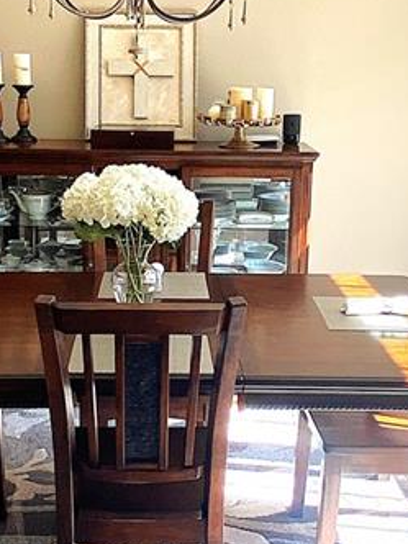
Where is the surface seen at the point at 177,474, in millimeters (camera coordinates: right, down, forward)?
(-61, 464, 1925)

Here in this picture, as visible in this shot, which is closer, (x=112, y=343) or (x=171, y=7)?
(x=112, y=343)

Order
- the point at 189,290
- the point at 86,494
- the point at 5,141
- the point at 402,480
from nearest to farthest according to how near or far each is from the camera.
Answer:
the point at 86,494, the point at 189,290, the point at 402,480, the point at 5,141

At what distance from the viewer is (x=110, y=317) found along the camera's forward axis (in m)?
1.65

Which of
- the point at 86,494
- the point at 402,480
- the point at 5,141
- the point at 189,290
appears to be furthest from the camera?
the point at 5,141

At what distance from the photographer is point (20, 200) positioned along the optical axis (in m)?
3.51

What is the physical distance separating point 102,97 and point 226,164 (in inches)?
27.8

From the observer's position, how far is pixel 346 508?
275 cm

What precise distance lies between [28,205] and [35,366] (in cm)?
171

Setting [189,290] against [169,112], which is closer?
[189,290]

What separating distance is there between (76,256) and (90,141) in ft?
1.66

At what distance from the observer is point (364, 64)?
378 centimetres

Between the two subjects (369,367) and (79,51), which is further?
(79,51)

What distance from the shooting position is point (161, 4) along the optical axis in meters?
3.71

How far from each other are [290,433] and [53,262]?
1.25m

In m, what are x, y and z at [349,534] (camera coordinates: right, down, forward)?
(0.44, 0.80, 2.59)

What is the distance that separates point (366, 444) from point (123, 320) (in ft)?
2.87

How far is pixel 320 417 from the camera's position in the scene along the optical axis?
2385 mm

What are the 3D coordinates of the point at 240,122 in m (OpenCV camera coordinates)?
(0.15, -0.62, 3.46)

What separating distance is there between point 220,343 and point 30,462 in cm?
152

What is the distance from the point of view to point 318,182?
388 cm

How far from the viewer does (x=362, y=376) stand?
1915 mm

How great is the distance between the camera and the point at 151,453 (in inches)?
75.8
